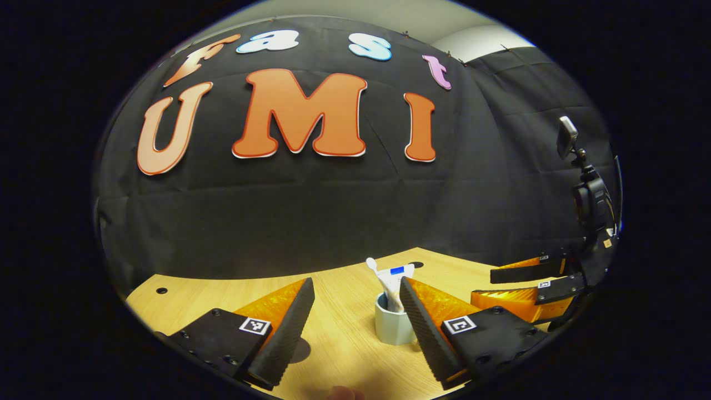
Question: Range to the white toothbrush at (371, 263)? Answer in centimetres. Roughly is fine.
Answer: Depth: 28 centimetres.

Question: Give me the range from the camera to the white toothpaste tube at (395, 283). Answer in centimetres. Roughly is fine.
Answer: Approximately 21 centimetres.

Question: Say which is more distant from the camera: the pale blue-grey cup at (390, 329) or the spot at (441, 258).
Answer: The spot at (441, 258) is the farther one.

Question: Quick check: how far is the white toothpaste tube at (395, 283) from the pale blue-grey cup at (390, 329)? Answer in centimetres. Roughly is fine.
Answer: It comes to 10 centimetres.

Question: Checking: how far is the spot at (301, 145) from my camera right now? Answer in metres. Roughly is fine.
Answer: The spot at (301, 145) sits about 0.44 metres away.

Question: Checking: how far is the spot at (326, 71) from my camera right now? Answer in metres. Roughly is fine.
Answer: The spot at (326, 71) sits about 0.41 metres away.

